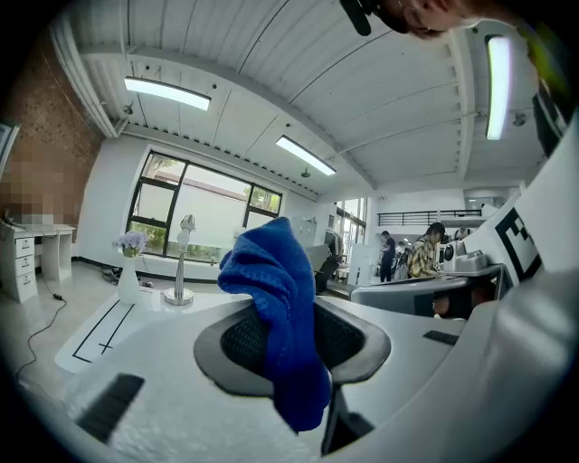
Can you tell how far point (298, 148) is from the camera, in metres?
That's 1.819 metres.
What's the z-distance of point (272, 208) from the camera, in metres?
Estimated at 3.871 metres.
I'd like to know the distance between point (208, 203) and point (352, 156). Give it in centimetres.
~316.8 centimetres
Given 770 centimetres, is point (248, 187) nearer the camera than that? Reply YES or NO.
YES
